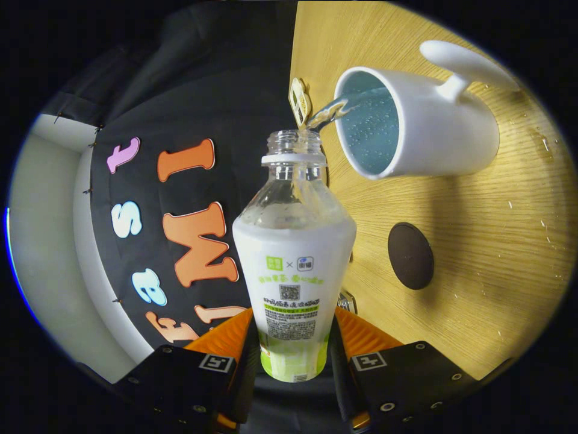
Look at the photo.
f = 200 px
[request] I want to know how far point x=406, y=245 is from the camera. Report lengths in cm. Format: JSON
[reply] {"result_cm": 25.7}
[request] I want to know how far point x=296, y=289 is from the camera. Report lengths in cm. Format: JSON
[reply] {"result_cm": 8.0}
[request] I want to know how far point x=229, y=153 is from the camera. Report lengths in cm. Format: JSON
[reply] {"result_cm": 76.5}
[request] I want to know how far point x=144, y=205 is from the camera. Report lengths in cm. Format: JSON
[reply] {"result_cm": 75.5}
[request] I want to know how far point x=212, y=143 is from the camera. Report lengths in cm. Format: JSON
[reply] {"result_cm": 76.4}
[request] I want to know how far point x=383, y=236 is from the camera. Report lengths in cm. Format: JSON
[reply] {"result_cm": 32.1}
